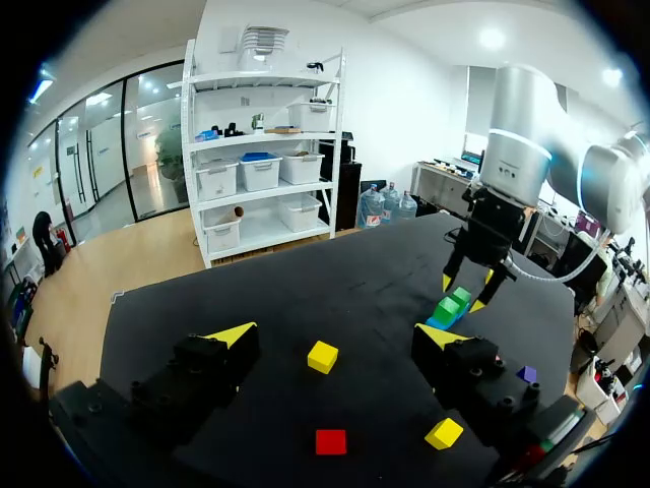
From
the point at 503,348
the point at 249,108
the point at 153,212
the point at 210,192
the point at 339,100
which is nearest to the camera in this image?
the point at 503,348

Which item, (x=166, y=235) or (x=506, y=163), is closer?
(x=506, y=163)

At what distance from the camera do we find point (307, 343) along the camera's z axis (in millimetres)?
293

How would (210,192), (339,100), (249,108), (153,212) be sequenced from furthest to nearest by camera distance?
(153,212), (249,108), (339,100), (210,192)

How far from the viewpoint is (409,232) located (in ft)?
2.11

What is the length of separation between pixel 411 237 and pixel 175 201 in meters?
3.22

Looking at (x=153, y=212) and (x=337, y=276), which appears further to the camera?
(x=153, y=212)

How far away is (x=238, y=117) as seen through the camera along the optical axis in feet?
4.57

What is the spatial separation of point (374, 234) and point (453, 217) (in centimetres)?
45.6

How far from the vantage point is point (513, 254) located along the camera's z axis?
568 mm

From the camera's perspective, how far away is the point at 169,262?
149.4cm

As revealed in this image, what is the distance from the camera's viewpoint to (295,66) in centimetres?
128.4

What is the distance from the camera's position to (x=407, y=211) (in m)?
2.02

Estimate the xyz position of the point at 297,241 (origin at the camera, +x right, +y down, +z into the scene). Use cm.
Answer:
(-33.8, -6.3, 190.4)

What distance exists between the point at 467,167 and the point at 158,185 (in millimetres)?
4477

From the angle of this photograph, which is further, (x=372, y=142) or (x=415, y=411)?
(x=372, y=142)

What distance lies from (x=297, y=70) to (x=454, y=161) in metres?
2.65

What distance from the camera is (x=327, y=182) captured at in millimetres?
1659

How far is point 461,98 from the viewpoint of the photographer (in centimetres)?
224.2

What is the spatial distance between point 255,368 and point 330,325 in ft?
0.45

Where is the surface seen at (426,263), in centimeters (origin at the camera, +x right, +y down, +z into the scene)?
(22.6, 3.8, 49.5)

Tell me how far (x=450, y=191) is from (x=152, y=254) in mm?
4001

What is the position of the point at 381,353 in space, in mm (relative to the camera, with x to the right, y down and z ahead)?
(69, 155, 285)
